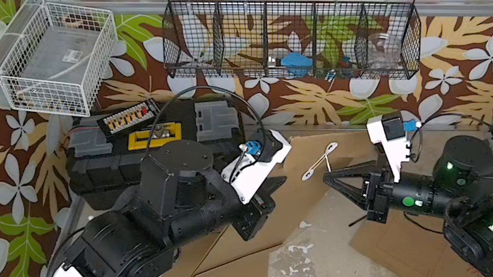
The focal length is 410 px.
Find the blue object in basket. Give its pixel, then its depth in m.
(299, 65), 0.956 m
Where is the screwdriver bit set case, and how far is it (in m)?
(114, 122), 0.960 m
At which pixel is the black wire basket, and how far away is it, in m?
(286, 31), 0.983 m
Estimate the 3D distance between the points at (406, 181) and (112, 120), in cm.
69.4
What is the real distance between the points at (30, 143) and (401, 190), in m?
0.80
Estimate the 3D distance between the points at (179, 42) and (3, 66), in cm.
37.5
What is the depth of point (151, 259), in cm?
41.3
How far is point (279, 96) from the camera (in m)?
1.18
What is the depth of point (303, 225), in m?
1.02
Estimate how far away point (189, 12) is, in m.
0.94
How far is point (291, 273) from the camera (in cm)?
94.6
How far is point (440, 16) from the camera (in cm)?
99.8
